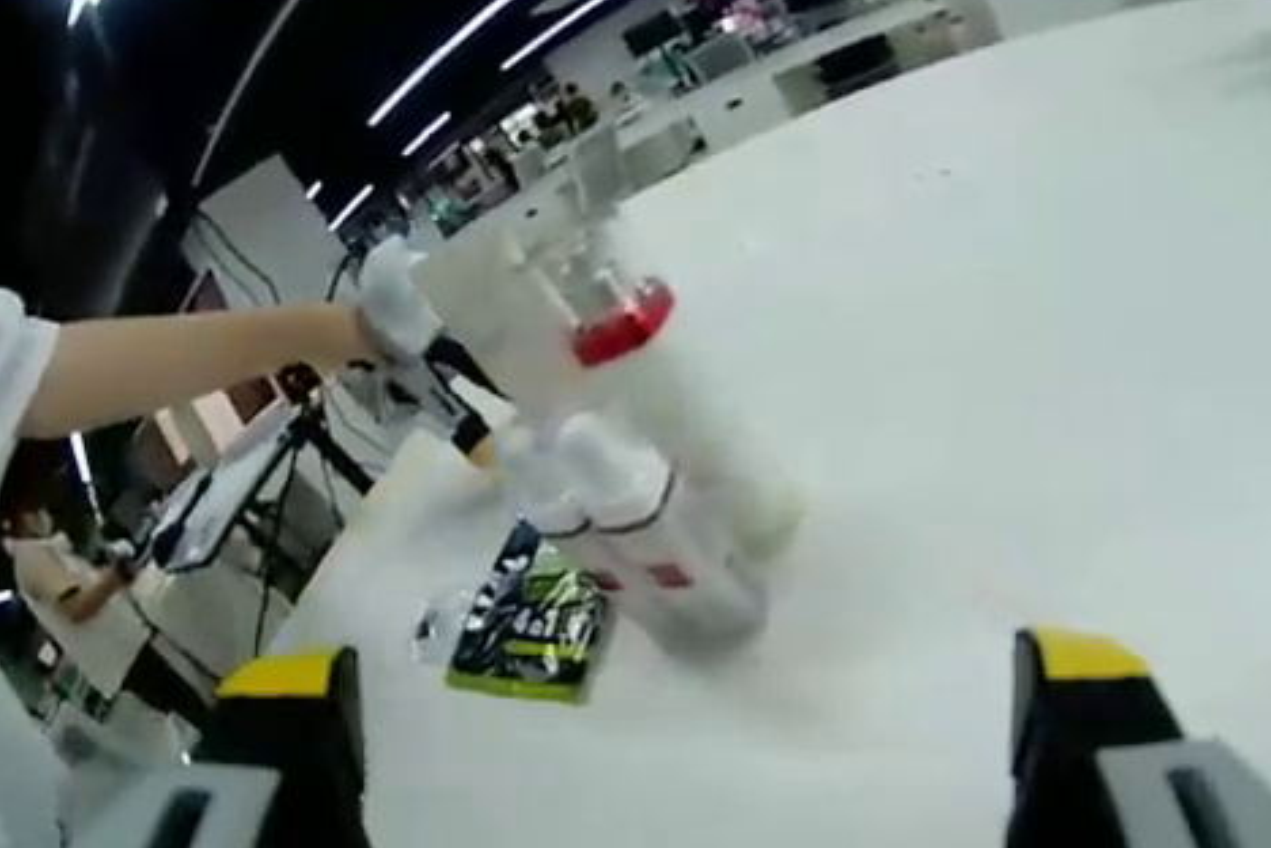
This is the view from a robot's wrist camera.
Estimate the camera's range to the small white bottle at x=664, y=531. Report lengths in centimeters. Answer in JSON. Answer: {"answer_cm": 19.1}
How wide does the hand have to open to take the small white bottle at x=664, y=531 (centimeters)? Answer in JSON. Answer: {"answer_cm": 3.5}
